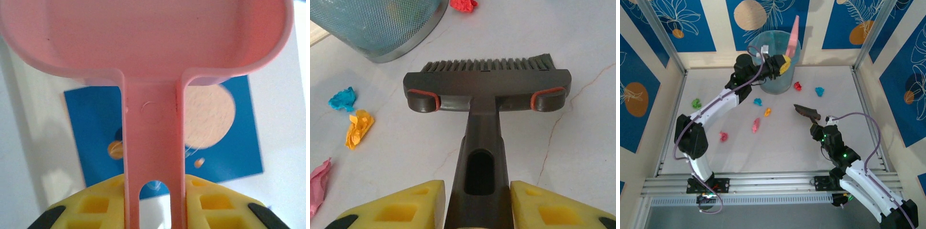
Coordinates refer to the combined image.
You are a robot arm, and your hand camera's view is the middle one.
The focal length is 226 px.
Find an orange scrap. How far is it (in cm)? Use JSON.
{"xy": [359, 128], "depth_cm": 33.1}
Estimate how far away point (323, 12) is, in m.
0.310
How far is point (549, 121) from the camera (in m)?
0.219
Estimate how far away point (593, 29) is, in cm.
24.4
